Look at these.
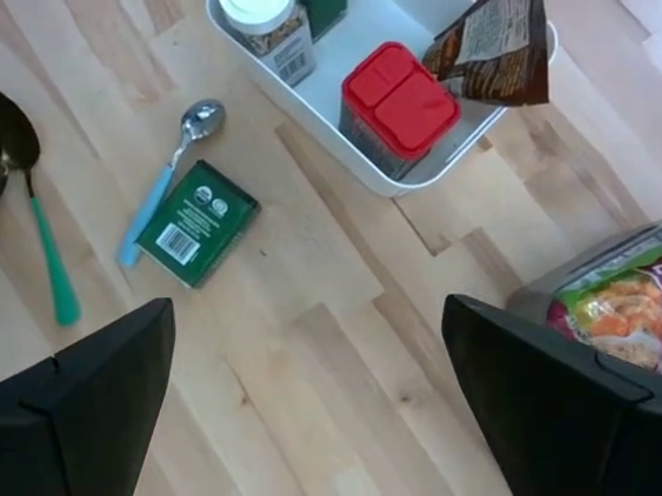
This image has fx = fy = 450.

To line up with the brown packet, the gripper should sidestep right.
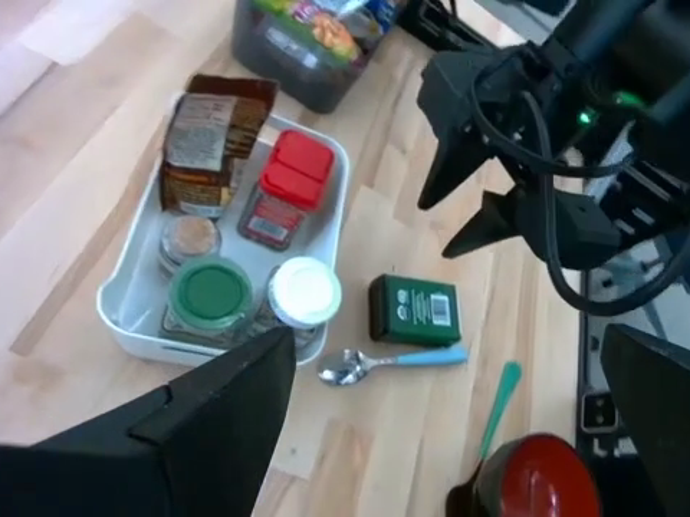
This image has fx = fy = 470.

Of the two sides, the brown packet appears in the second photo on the left.
